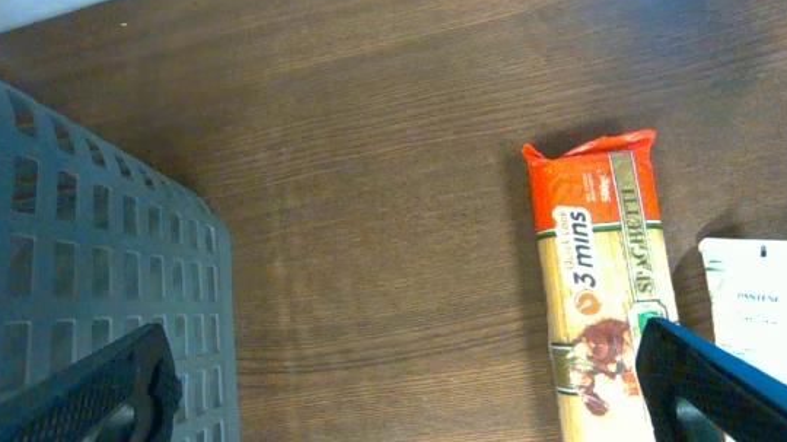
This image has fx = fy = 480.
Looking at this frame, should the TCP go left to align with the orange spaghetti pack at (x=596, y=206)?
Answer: no
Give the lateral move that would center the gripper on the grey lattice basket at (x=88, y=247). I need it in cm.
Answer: 15.8 left
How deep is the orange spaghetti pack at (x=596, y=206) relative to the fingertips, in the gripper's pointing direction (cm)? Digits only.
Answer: 21.4
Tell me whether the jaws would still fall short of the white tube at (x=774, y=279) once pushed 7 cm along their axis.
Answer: yes
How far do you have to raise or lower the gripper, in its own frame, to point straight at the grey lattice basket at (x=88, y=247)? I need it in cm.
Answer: 5.9 down
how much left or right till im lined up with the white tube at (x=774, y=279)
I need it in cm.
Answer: 23.0 right
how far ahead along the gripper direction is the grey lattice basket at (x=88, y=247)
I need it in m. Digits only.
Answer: 0.123
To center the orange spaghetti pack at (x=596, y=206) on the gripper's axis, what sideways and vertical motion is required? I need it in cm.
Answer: 13.0 right, 8.7 down
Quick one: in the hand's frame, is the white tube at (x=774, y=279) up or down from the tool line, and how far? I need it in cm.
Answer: 11.2 down
